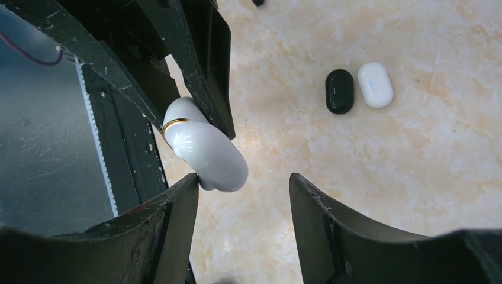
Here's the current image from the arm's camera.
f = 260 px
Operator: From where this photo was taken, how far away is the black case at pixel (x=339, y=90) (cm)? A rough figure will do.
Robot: ~37 cm
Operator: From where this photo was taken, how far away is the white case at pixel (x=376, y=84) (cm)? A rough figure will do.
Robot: ~36 cm
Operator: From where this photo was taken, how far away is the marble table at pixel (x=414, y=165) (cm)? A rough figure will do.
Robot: ~37 cm
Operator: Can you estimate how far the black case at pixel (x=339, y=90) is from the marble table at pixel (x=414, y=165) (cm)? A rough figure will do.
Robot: ~15 cm
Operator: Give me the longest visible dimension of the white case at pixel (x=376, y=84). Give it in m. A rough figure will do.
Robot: ~0.07 m
